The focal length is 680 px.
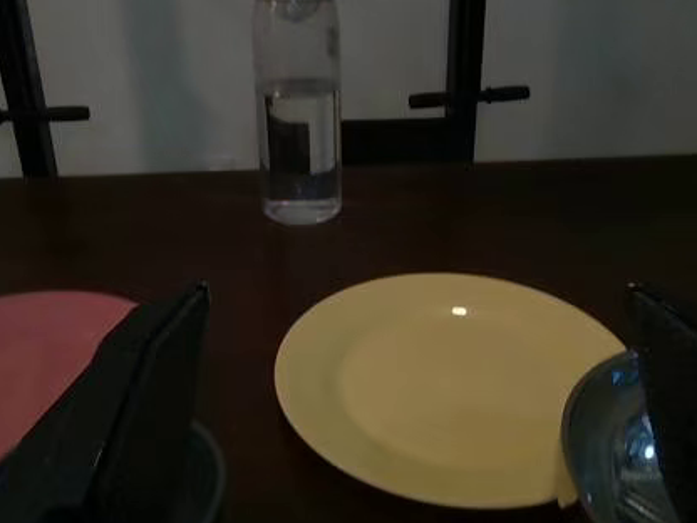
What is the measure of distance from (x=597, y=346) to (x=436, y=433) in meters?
0.12

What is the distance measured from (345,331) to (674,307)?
0.35 m

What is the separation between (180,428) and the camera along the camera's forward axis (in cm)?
8.6

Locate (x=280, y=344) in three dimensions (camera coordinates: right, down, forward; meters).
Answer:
(-0.043, 0.052, 0.441)

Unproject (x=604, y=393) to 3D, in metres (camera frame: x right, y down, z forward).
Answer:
(0.108, 0.055, 0.291)

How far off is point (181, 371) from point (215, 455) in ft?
0.63

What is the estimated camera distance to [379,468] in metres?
0.33

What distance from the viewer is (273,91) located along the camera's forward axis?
0.54 m

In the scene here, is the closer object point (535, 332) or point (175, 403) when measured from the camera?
point (175, 403)

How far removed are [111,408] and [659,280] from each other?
506 millimetres

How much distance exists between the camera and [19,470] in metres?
0.06

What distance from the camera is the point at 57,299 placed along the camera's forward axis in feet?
1.51

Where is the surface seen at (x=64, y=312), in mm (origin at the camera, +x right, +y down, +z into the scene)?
(-187, 33, 451)

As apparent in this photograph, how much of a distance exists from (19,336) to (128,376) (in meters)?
0.41

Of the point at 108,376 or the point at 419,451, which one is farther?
the point at 419,451

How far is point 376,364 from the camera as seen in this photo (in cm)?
42.1

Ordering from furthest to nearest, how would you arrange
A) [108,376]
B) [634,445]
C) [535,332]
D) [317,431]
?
[535,332] > [317,431] > [634,445] > [108,376]

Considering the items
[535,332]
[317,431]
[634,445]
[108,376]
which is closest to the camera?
[108,376]

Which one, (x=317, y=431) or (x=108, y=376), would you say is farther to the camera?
(x=317, y=431)

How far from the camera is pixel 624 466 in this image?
0.28m

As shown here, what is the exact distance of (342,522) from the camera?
316 mm

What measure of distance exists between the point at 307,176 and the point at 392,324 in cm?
18.1

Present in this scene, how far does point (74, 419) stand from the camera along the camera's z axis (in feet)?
0.23
